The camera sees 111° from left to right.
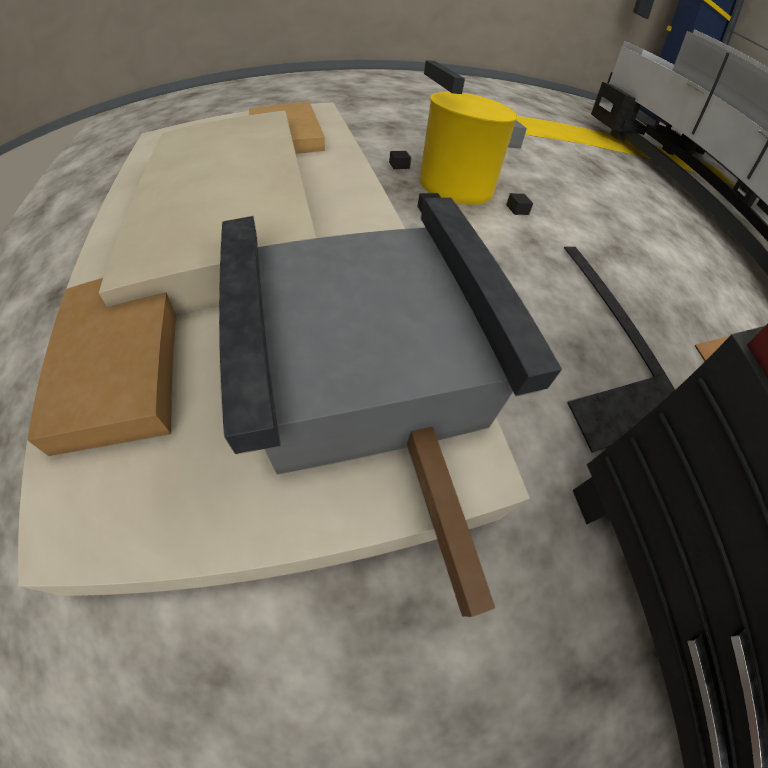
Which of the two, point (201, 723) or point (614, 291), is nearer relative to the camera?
point (201, 723)

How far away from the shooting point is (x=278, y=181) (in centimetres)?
122.3

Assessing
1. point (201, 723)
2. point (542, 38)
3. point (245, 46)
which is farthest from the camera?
point (542, 38)

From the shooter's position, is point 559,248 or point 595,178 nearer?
point 559,248

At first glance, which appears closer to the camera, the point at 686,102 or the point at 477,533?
the point at 477,533

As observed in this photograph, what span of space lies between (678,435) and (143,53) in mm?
5243

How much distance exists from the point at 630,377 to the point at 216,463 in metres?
1.477

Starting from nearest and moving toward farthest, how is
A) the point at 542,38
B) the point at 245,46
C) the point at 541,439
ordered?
the point at 541,439
the point at 245,46
the point at 542,38

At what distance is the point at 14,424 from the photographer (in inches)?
40.56

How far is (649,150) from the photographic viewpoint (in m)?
2.733

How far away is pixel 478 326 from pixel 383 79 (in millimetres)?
3930

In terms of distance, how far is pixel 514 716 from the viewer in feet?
2.422

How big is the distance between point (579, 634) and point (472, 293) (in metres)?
0.966

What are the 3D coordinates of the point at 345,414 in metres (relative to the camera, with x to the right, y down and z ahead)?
(-0.068, 0.054, 0.693)

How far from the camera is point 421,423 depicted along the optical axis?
81.4cm

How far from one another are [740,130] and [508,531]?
11.074 ft

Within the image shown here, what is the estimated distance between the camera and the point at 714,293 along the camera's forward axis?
1.812m

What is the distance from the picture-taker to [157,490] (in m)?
0.791

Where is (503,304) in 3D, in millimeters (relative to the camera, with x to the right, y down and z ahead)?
(241, -161, 766)

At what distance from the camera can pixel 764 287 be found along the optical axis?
2030mm

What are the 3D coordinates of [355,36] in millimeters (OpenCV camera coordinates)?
(-319, -3896, 3240)

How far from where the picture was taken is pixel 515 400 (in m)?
1.266

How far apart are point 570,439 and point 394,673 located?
0.890 m
